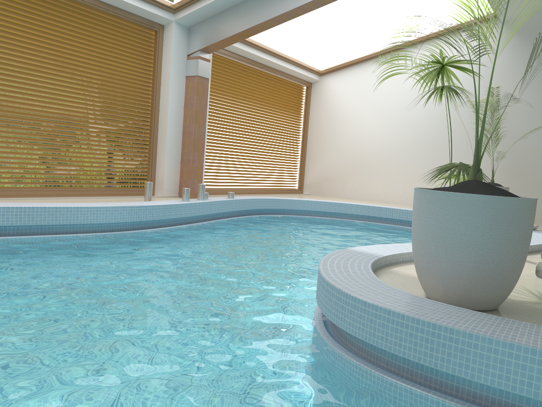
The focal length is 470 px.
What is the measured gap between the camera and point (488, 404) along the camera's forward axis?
205 cm

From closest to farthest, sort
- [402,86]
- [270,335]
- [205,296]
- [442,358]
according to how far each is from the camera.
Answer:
[442,358], [270,335], [205,296], [402,86]

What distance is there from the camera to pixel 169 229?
641cm

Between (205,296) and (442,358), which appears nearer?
(442,358)

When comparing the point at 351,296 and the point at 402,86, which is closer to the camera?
the point at 351,296

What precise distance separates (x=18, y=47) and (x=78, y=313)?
5191 mm

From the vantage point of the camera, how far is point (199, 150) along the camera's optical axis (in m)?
8.57

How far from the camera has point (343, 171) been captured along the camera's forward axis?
1222 cm

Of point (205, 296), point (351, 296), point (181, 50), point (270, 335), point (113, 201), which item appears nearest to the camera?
point (351, 296)

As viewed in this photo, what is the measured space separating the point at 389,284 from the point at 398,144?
8857 millimetres

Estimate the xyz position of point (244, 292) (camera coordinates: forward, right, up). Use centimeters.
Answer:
(354, -20, -67)

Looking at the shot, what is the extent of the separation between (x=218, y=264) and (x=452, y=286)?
2422 millimetres

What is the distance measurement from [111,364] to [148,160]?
257 inches

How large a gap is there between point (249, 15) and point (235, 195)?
3.76 m

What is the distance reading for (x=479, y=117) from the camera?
9.45 metres

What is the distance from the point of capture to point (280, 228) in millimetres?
7398

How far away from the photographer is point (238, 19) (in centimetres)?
780

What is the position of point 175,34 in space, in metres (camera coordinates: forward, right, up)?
(8.19, -1.66, 2.95)

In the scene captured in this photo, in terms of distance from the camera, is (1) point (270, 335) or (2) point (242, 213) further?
(2) point (242, 213)

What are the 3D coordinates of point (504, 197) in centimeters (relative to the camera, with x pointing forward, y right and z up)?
(240, 119, 3)

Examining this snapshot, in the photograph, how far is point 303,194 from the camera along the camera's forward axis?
12.4 m

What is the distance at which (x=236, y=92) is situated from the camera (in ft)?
34.5

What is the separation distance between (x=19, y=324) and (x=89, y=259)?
1710 mm
